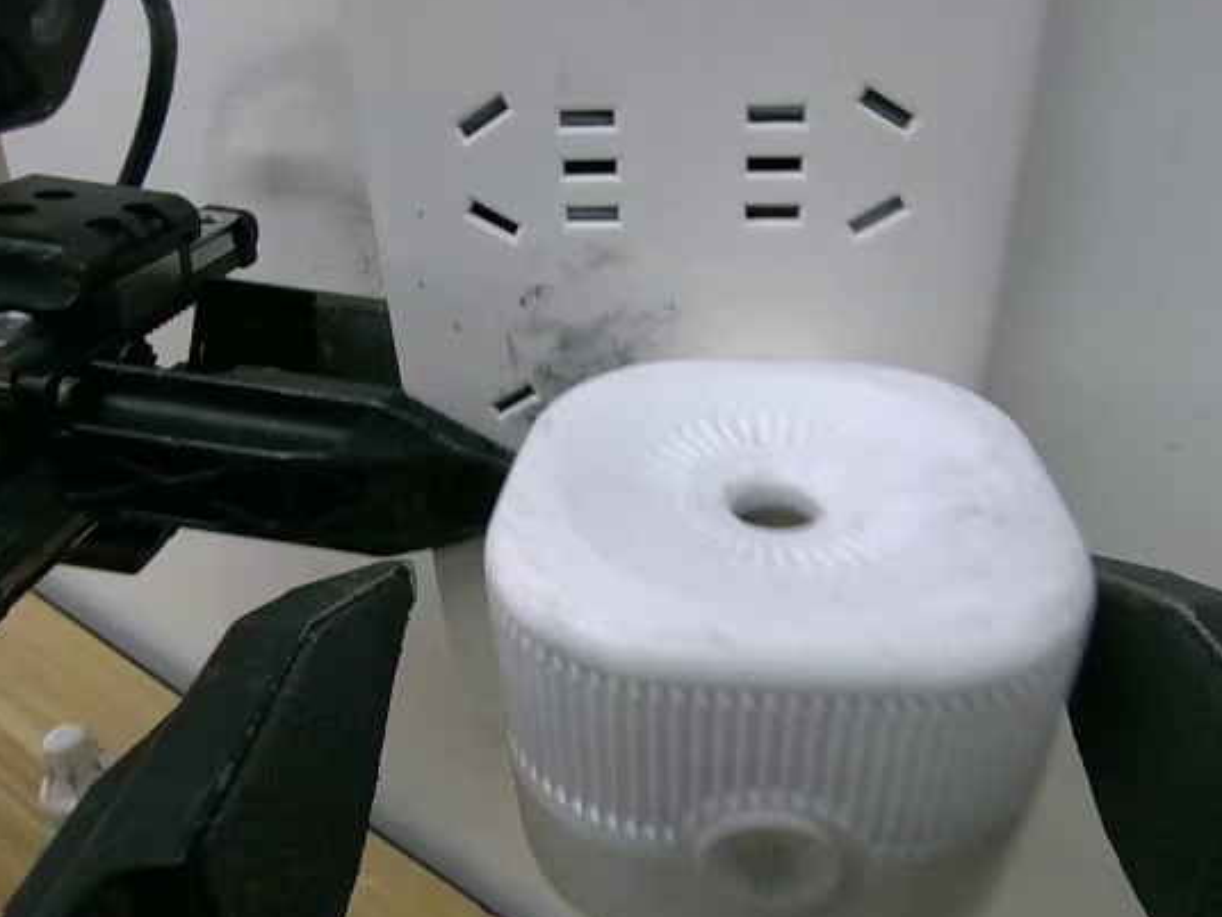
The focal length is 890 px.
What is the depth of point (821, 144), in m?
0.106
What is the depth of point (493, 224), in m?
0.118
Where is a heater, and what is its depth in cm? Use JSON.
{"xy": [785, 633], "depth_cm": 7.2}
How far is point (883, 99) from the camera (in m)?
0.105
